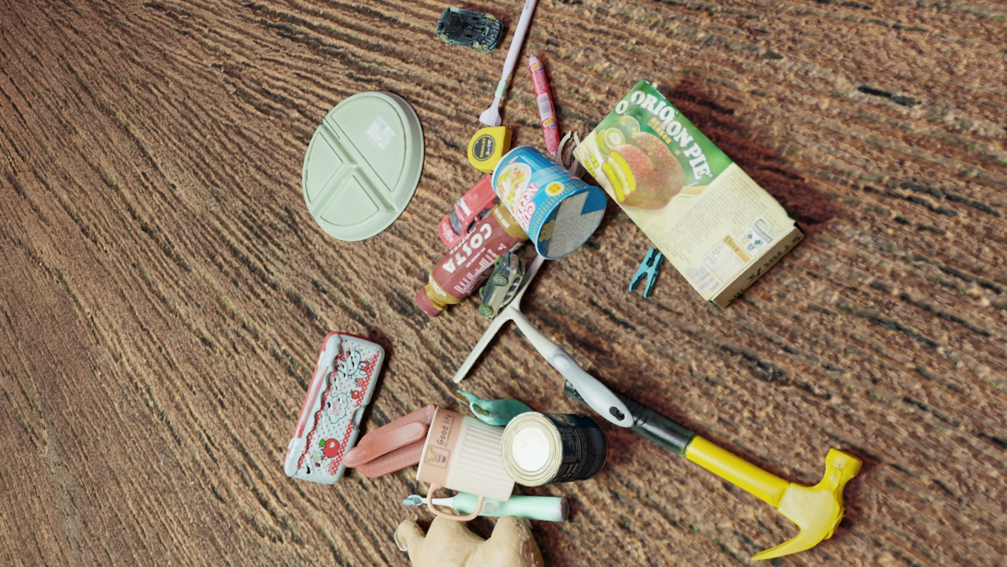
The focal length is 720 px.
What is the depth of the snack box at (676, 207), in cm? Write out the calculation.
Opposite edges: (606, 114), (765, 273)
Actual size: about 23.8 cm
Size in pixels = sqrt((765 - 606)^2 + (273 - 114)^2) = 225 px
Depth = focal length * actual size / size in pixels = 720 * 23.8 / 225 = 76.2 cm
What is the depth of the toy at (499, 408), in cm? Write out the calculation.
Opposite edges: (461, 399), (533, 410)
Actual size: about 8.4 cm
Size in pixels = sqrt((533 - 461)^2 + (410 - 399)^2) = 73 px
Depth = focal length * actual size / size in pixels = 720 * 8.4 / 73 = 82.8 cm
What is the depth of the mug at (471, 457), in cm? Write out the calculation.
Opposite edges: (458, 413), (458, 521)
Actual size: about 12.1 cm
Size in pixels = 521 - 413 = 108 px
Depth = focal length * actual size / size in pixels = 720 * 12.1 / 108 = 80.7 cm
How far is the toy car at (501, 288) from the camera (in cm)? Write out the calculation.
Opposite edges: (517, 255), (482, 317)
Actual size: about 8.5 cm
Size in pixels = sqrt((517 - 482)^2 + (317 - 255)^2) = 71 px
Depth = focal length * actual size / size in pixels = 720 * 8.5 / 71 = 86.2 cm
